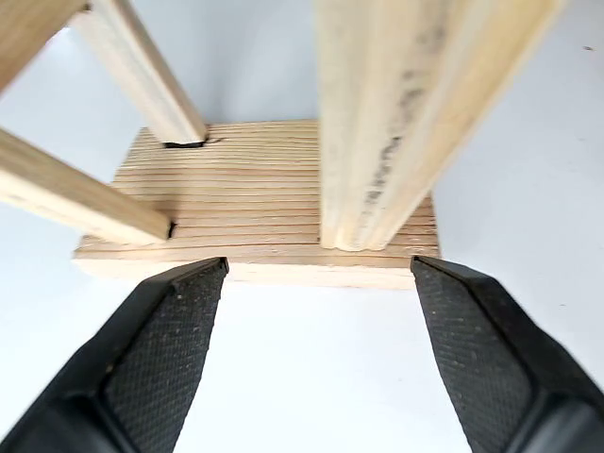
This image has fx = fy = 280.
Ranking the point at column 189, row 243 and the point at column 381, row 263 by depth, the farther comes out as the point at column 189, row 243.
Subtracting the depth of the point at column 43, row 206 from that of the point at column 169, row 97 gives 6.3 centimeters.
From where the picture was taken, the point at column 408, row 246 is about 14.9 centimeters away.
